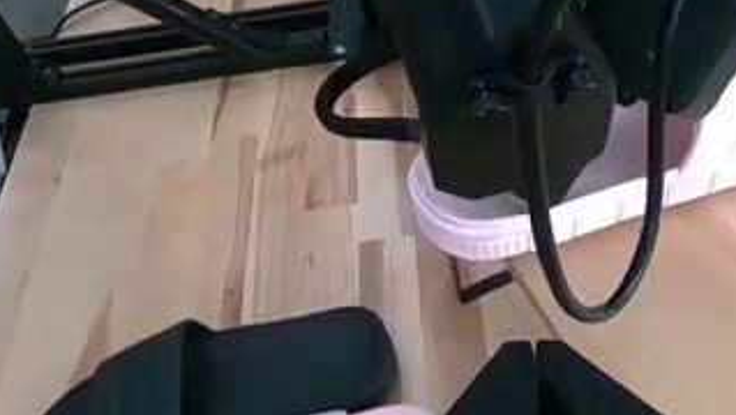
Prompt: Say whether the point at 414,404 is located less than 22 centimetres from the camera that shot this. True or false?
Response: False

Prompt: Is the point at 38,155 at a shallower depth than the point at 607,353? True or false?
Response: False

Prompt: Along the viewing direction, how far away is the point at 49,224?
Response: 67.2 centimetres

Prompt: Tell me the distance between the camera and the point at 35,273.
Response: 63.7 centimetres

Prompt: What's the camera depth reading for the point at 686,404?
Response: 30.5 centimetres

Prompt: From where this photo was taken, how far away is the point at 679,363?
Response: 31.7 centimetres

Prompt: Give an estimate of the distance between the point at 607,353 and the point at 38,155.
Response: 58.6 centimetres

